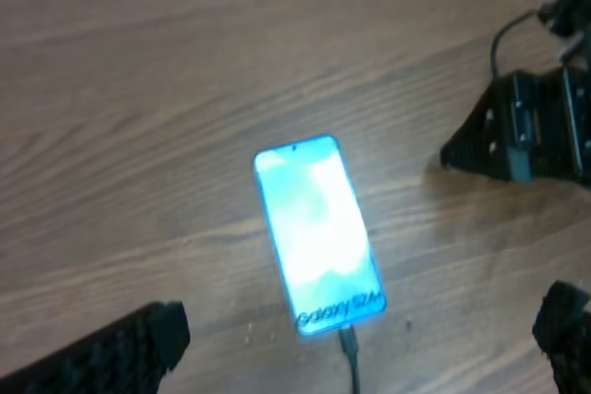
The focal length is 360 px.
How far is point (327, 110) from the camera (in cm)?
33.4
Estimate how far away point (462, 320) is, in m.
0.303
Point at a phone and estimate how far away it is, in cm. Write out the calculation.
Position in the image: (331, 278)
Opposite edges: (293, 143), (344, 324)
Apparent size = √((344 − 293)² + (324 − 143)²) = 188 px
Actual size ≈ 15.7 cm
Distance = focal length × actual size ÷ apparent size = 360 × 15.7 ÷ 188 = 30.1 cm
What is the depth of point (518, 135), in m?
0.213
